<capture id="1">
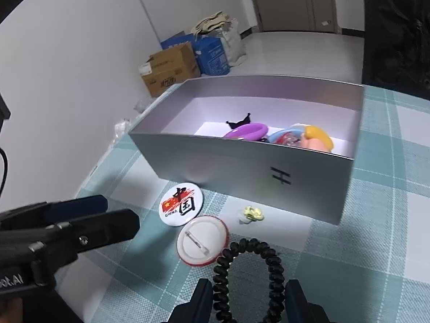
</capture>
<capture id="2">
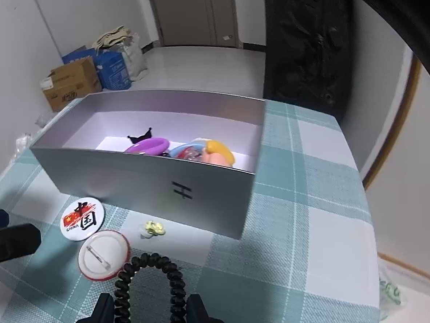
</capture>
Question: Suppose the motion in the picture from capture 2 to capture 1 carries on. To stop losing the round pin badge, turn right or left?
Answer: right

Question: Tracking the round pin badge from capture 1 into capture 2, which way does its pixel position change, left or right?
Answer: left

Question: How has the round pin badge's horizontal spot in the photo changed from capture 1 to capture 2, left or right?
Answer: left

